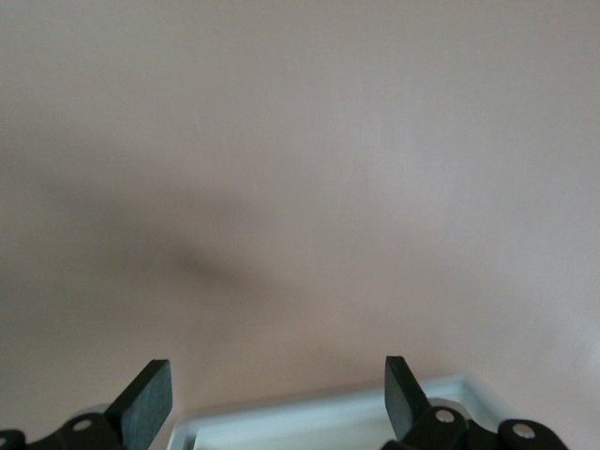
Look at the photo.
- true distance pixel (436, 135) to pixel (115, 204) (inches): 10.7
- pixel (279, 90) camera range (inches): 11.3
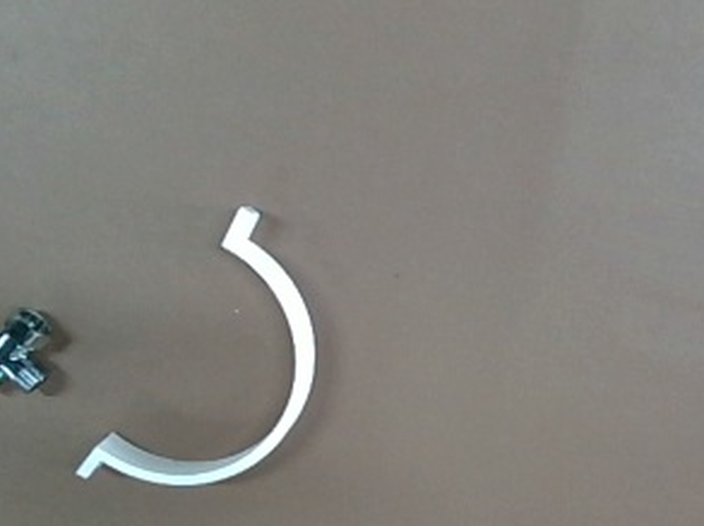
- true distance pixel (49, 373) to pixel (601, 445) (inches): 13.6
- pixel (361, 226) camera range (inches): 22.4
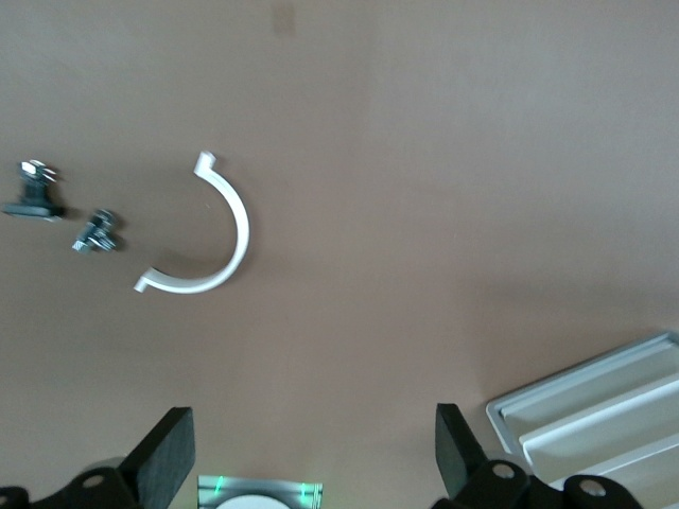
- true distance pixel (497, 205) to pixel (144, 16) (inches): 17.6
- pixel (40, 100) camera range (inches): 17.9
